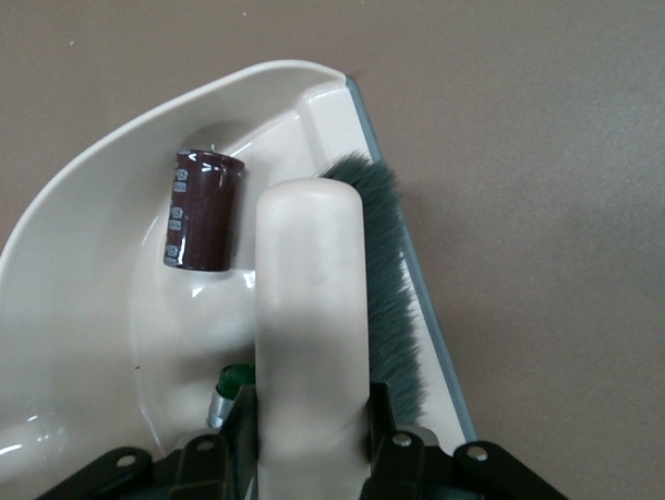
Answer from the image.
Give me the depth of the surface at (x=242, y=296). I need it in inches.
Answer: 8.1 inches
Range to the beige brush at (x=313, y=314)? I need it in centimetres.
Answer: 13.8 centimetres
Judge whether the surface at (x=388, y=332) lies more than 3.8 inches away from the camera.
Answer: yes
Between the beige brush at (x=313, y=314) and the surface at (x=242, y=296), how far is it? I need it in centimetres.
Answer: 7.7 centimetres
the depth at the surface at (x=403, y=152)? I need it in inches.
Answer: 7.1 inches
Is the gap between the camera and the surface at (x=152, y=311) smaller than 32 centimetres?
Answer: yes
